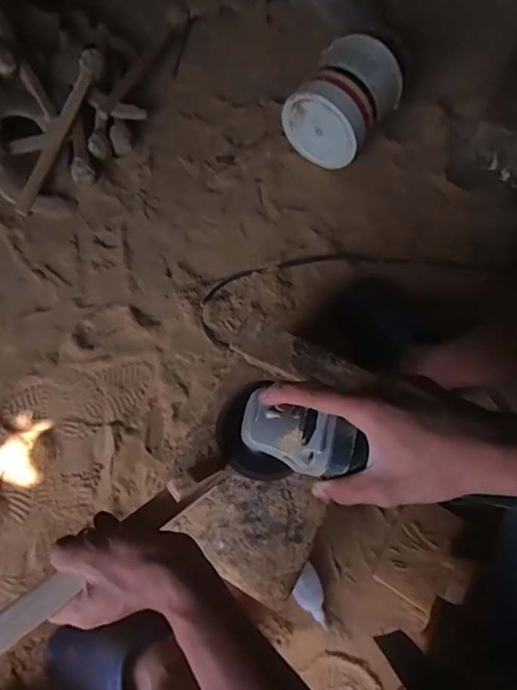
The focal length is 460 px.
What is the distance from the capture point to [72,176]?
0.960 m

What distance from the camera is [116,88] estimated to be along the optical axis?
3.425 ft

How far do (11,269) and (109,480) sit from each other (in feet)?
1.559

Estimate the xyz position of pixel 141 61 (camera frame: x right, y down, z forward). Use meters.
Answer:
(-0.277, -0.666, 1.070)

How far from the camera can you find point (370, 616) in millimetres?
675

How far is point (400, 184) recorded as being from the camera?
3.291 feet

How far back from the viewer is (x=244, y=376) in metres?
0.659

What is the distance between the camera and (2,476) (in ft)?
2.450

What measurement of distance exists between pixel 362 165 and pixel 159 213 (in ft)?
1.492

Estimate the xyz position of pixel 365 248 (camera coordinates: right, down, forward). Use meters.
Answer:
(0.218, -0.196, 0.936)

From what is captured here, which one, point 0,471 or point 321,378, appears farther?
point 0,471

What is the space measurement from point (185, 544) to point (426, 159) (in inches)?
37.58

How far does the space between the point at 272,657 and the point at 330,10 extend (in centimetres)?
119.6

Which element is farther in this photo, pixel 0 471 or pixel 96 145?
pixel 96 145

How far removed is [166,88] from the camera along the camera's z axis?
1.080 metres

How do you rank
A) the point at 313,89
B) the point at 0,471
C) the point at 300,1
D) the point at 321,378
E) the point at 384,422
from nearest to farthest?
the point at 384,422 → the point at 321,378 → the point at 0,471 → the point at 313,89 → the point at 300,1

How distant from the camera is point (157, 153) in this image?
101.4cm

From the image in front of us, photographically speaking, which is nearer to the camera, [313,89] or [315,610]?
[315,610]

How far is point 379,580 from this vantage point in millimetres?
675

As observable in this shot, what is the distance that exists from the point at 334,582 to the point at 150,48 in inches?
46.95

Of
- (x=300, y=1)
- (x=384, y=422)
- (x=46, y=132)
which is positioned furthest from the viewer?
(x=300, y=1)

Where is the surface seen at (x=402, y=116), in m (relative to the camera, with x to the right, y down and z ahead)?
(0.318, -0.506, 1.021)

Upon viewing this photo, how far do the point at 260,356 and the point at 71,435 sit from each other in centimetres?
37.6
